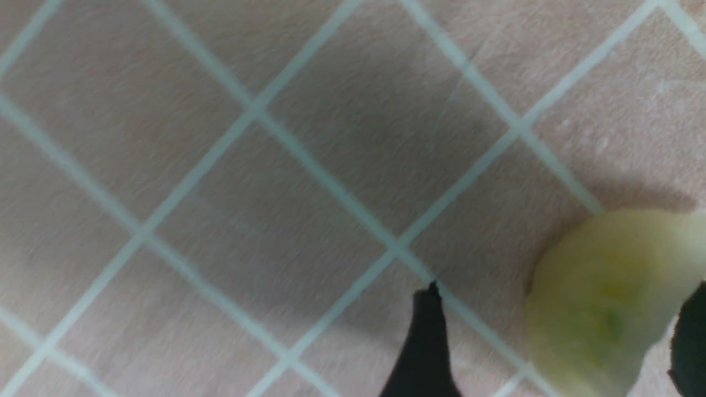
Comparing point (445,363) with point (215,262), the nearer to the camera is point (445,363).
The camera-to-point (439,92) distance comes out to 122 mm.
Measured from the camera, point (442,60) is 120 mm away.
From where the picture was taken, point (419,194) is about 128 mm away.
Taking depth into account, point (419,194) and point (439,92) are 26 mm apart.
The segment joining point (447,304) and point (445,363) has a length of 51 mm.
